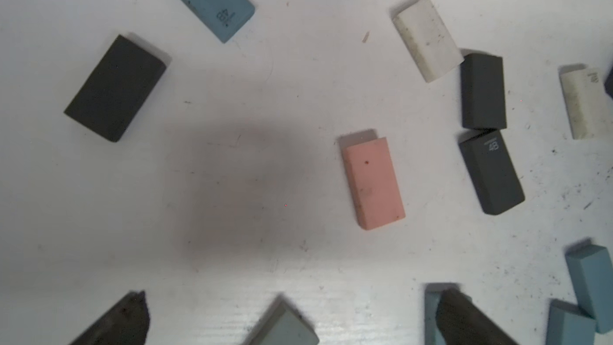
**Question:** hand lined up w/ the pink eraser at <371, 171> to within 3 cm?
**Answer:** no

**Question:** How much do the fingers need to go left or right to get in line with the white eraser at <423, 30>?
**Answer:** 8.2 cm right

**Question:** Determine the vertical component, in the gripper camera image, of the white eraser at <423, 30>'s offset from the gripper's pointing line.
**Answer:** 6.0 cm up

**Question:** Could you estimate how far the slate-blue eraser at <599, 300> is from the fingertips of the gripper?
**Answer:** 21.7 cm

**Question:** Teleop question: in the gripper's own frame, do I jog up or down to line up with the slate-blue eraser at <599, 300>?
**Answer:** down

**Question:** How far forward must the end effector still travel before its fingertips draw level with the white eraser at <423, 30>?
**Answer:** 12.4 cm

